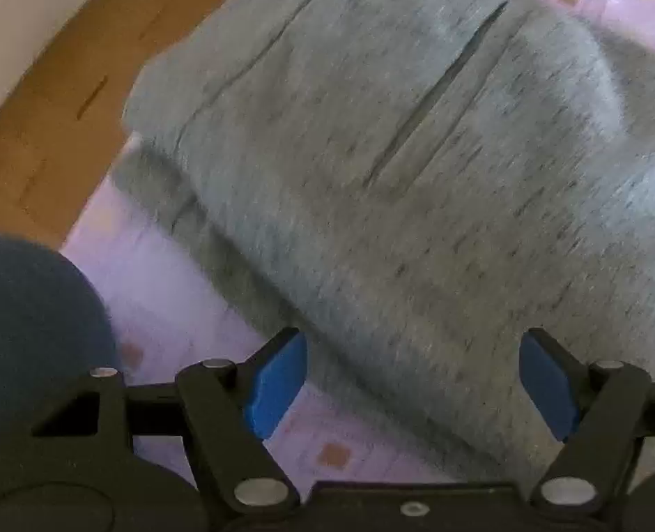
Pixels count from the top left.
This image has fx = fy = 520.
* **depth of pixel [102, 146]:** 82.9cm
* **pixel [182, 16] → pixel [141, 100] length:** 83.9cm
* **camera range to pixel [141, 100]:** 18.8cm
* **extra depth of pixel [182, 16] over pixel [374, 233]:** 71.6cm
* **measured distance pixel [17, 69] to pixel [608, 166]:** 101.9cm
* **pixel [608, 166] camera distance:** 18.6cm
